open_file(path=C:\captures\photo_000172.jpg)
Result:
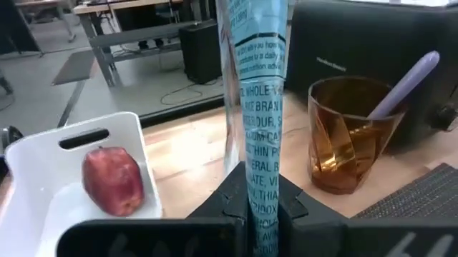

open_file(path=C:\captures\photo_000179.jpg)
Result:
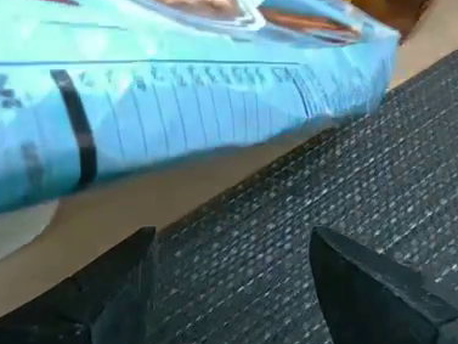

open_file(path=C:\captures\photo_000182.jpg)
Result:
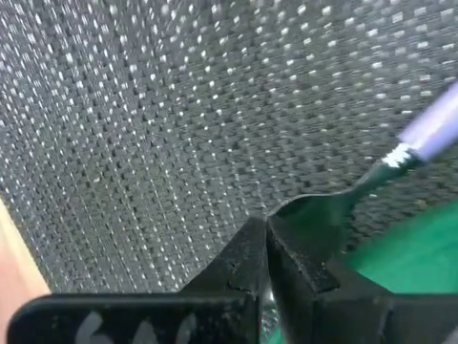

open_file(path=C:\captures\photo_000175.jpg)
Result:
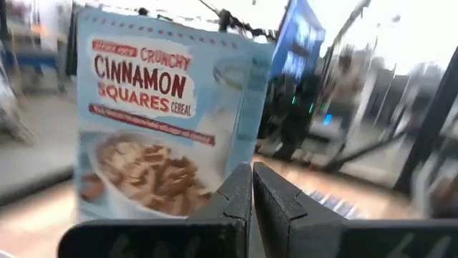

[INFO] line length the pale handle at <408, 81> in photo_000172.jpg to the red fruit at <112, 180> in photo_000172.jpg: 299 mm.
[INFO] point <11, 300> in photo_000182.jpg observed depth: 168 mm.
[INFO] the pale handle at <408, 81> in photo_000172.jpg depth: 207 mm.
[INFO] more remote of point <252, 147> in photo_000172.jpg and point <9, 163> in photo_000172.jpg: Point <9, 163> in photo_000172.jpg.
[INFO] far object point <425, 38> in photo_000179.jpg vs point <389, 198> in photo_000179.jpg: Point <425, 38> in photo_000179.jpg.
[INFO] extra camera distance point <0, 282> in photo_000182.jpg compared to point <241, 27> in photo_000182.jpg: 59 mm.
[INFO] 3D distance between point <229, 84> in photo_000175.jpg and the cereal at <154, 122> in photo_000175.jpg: 100 mm.
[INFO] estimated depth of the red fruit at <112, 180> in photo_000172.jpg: 236 mm.
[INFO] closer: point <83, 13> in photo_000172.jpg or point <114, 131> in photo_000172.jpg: Point <114, 131> in photo_000172.jpg.
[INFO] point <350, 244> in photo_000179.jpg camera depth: 95 mm.
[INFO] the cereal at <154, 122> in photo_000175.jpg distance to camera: 271 mm.
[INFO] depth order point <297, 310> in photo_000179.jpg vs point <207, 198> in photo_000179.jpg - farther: Point <207, 198> in photo_000179.jpg.
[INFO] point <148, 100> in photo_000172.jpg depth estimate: 2253 mm.
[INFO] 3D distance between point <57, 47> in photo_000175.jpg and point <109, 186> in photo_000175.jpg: 4839 mm.
